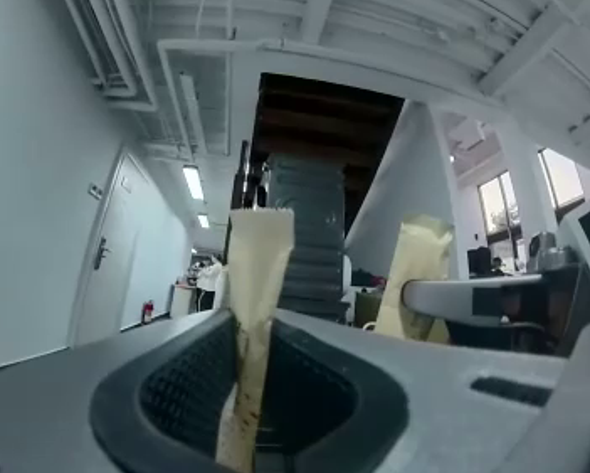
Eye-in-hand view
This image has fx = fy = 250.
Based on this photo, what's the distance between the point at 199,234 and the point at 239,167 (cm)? Somewhere around 188 cm.
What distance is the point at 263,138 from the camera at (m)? I'd say 2.16 m.
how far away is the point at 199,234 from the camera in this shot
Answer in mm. The camera is 4294 mm from the point at 199,234.
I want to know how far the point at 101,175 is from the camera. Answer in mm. The depth is 1787 mm.
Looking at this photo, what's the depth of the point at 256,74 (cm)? The camera is 160 cm from the point at 256,74.
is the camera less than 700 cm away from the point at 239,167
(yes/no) yes
